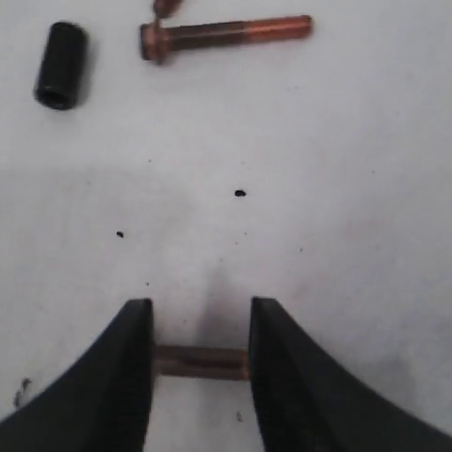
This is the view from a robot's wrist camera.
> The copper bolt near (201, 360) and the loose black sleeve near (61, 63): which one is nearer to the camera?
the copper bolt
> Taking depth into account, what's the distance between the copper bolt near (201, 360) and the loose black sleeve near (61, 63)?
143 millimeters
